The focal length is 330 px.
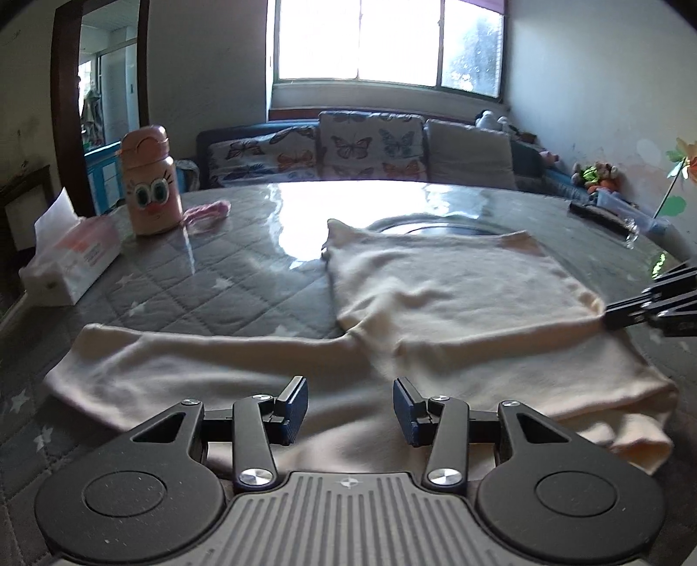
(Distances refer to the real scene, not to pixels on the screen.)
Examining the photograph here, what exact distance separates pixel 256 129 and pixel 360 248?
1.69 m

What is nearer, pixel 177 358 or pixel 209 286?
pixel 177 358

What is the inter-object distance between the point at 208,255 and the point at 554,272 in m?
0.41

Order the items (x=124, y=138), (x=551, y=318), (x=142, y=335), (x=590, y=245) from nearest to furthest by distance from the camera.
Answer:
(x=142, y=335), (x=551, y=318), (x=124, y=138), (x=590, y=245)

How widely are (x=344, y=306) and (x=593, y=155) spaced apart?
2.35 metres

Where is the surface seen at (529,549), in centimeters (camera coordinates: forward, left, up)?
(3.6, -2.9, -4.0)

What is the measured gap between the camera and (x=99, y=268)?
0.963 ft

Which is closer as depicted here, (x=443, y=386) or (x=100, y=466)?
(x=100, y=466)

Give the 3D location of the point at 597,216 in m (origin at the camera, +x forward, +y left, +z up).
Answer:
(0.567, -0.567, 0.205)

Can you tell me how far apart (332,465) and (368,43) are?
9.746ft

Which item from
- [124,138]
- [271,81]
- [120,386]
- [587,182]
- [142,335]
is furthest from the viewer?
[271,81]

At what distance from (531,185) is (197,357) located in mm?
2335

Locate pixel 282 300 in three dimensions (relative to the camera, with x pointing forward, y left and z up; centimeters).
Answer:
(27.1, 5.8, 0.4)

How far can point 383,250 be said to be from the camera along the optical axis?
351mm

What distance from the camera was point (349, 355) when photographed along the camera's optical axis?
20.0 cm

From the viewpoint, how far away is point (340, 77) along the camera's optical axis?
220.9cm

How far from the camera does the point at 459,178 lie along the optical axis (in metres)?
1.78

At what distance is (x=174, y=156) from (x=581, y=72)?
9.363ft

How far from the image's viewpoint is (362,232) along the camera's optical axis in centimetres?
37.3

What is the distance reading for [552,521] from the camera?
40 mm

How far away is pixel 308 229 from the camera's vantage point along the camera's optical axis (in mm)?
399

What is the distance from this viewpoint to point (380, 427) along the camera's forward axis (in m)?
0.17

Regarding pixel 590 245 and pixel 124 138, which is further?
pixel 590 245
